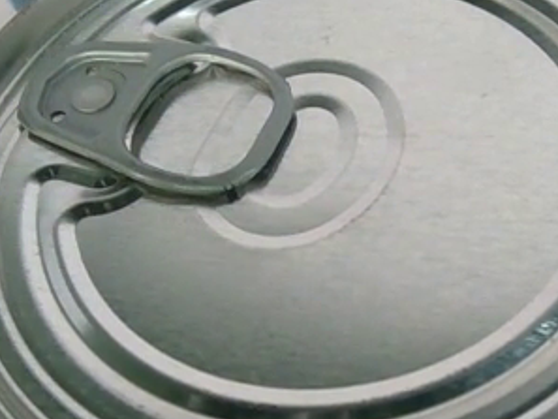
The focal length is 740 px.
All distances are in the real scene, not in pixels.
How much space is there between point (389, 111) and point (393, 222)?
1.4 cm

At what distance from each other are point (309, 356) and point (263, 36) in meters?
0.040

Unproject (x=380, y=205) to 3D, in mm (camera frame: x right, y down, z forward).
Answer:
(10, 0, 71)

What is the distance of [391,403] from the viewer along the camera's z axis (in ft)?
0.193

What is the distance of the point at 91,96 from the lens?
83 millimetres

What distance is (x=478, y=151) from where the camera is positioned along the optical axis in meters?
0.072

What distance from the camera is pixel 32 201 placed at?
0.078 meters

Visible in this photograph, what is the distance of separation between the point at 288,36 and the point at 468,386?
0.151 feet

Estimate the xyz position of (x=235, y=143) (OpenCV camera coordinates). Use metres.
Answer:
(-0.004, -0.007, 0.078)

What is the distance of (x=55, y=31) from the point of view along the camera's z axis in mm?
91

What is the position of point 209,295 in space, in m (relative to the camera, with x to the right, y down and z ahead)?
(-0.006, 0.008, 0.068)

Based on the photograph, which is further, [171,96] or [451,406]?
[171,96]

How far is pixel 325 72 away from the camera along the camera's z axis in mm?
82

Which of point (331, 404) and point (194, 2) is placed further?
point (194, 2)

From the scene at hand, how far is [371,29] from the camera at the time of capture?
0.275 ft

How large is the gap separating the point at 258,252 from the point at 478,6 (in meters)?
0.039

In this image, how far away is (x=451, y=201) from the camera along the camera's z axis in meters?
0.069

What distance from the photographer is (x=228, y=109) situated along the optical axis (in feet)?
0.265

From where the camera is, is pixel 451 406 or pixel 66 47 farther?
pixel 66 47
